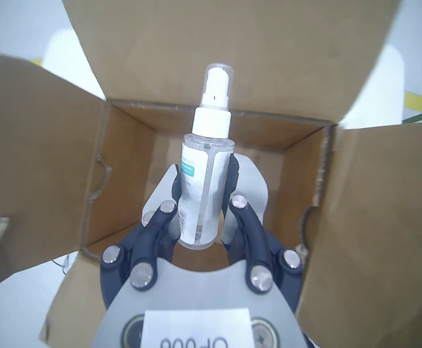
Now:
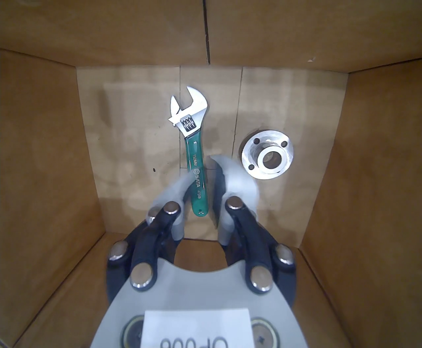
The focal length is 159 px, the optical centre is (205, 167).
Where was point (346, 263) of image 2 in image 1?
[284, 232]
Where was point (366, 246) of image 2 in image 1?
[288, 214]
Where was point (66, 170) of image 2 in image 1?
[137, 180]
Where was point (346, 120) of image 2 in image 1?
[279, 156]
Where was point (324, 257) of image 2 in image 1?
[279, 237]
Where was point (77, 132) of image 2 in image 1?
[145, 164]
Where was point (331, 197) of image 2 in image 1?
[278, 199]
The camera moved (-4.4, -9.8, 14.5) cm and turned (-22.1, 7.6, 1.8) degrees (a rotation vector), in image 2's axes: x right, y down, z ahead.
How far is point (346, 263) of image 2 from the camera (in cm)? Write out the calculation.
Same point in image 1: (284, 232)
Lens distortion: too large to triangulate
Estimated depth ≈ 14.2 cm
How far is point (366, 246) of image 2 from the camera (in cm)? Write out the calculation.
Same point in image 1: (288, 214)
Lens distortion: too large to triangulate
Estimated depth ≈ 12.4 cm
